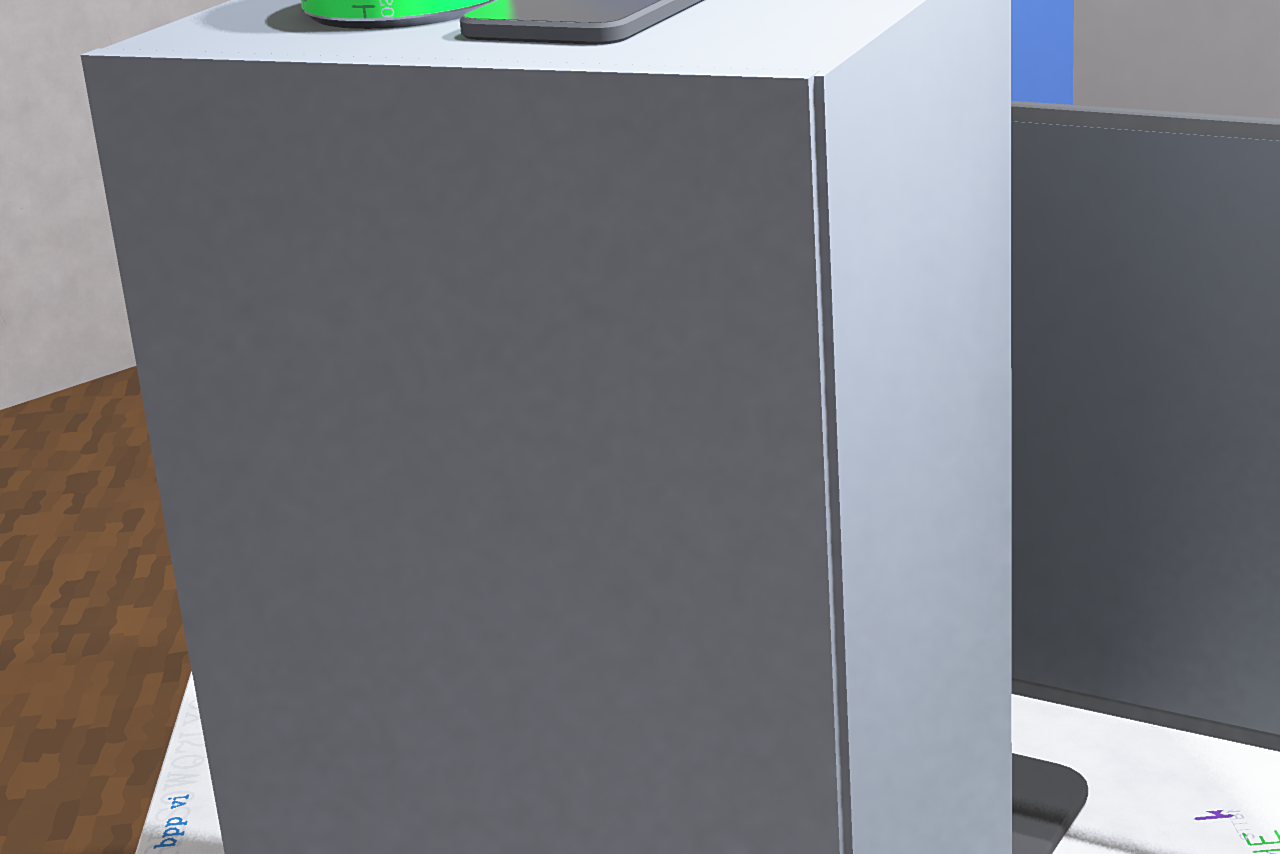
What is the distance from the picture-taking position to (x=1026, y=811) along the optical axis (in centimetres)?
126.9

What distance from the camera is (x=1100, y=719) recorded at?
4.523 ft

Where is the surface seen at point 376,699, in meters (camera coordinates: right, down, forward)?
(-0.113, 0.117, 0.881)

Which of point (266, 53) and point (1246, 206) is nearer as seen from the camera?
point (266, 53)

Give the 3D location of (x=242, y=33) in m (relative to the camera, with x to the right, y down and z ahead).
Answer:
(-0.160, -0.159, 0.829)

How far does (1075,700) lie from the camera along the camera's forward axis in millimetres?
1187

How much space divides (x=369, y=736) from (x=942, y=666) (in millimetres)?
255

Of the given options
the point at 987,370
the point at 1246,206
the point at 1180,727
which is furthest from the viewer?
the point at 1180,727

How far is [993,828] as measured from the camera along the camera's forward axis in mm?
1042

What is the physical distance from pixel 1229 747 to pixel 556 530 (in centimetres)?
69.4

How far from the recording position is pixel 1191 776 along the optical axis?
130.9cm

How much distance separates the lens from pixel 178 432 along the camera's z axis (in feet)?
2.845

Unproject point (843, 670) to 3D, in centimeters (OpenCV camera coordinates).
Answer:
(7.8, 9.3, 78.4)

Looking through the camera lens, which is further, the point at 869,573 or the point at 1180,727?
the point at 1180,727

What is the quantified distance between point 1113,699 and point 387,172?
597 mm

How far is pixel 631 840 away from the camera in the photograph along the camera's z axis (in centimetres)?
85.3

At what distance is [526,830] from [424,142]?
301mm

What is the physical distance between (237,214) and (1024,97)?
1.433m

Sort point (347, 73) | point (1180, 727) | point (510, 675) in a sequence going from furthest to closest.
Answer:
point (1180, 727), point (510, 675), point (347, 73)

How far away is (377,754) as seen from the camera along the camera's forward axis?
89.3 cm

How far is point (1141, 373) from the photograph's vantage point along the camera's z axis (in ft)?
3.571

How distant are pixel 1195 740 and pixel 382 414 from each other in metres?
0.735

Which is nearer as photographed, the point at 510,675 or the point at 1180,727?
the point at 510,675
